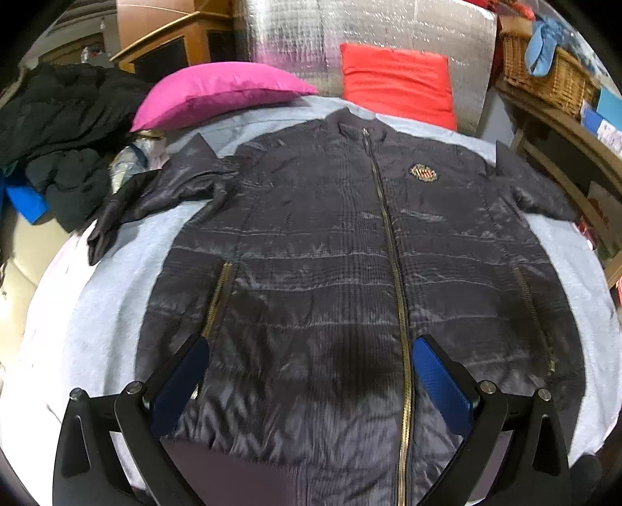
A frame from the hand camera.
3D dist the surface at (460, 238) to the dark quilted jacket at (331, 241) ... 12.7 centimetres
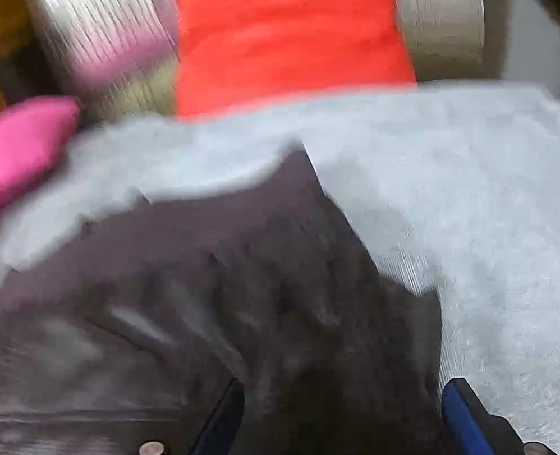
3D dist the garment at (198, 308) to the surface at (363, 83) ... 42.4 centimetres
